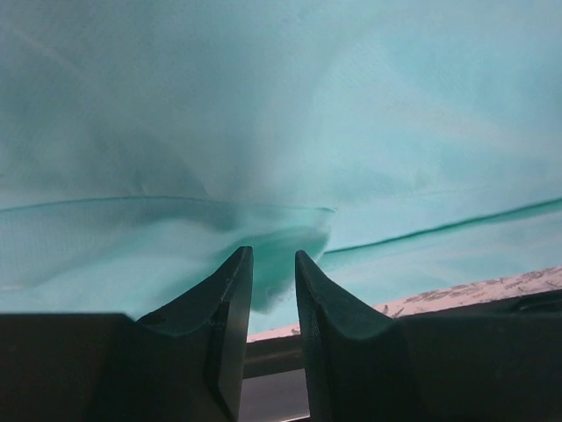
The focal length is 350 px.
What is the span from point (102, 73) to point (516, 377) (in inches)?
4.62

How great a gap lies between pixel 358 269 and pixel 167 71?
0.568 feet

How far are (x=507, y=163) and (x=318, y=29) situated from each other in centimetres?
13.7

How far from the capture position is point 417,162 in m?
0.161

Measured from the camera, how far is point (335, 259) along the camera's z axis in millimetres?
214

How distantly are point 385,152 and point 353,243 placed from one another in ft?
0.230

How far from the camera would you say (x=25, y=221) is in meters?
0.133

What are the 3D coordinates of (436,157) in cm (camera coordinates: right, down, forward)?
(7.7, -2.7, 16.2)

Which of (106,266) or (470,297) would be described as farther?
(470,297)

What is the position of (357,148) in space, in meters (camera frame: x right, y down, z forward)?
(0.036, -0.028, 0.147)

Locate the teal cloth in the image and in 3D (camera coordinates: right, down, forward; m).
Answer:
(351, 105), at (0.029, -0.041, 0.129)

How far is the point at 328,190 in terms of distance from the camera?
0.532ft

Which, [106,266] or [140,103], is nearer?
[140,103]

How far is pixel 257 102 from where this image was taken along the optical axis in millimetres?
118

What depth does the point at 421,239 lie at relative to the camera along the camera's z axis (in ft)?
0.724

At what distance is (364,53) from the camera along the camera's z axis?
11.5cm

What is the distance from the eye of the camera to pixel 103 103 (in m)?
0.109

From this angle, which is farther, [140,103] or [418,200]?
[418,200]
